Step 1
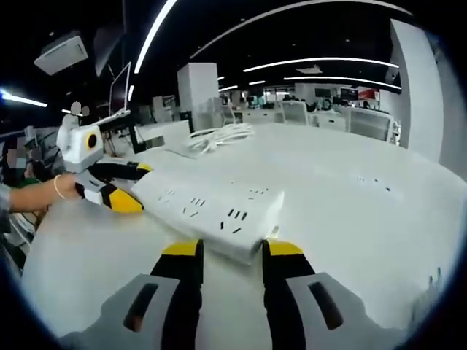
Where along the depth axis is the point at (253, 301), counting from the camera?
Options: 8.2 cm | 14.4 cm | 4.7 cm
8.2 cm
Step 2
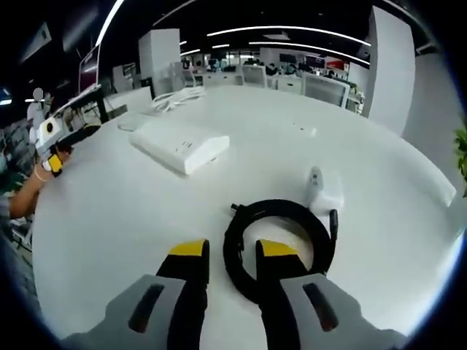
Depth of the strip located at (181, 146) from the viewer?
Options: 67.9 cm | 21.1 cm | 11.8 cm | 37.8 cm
21.1 cm
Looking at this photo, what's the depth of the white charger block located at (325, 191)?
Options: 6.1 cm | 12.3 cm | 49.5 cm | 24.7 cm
12.3 cm
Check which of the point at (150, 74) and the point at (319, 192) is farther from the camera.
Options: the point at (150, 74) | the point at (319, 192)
the point at (150, 74)
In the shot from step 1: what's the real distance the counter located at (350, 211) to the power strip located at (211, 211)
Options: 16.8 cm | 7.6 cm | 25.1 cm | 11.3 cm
16.8 cm
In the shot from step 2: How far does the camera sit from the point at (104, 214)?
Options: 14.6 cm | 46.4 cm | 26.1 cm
14.6 cm
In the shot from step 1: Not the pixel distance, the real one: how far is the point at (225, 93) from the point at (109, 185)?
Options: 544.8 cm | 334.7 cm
544.8 cm
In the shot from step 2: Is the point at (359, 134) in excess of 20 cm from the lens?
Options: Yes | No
Yes
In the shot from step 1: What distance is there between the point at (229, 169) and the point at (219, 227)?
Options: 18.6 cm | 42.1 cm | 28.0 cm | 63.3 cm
18.6 cm
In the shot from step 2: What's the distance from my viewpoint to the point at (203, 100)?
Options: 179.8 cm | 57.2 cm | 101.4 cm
57.2 cm
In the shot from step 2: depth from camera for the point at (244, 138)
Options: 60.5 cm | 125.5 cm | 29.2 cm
29.2 cm
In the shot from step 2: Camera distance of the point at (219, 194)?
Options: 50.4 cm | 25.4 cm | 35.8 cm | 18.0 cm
18.0 cm
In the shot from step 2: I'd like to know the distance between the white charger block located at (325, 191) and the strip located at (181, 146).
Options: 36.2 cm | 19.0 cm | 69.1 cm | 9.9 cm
19.0 cm
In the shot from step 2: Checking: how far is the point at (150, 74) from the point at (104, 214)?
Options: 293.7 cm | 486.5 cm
486.5 cm
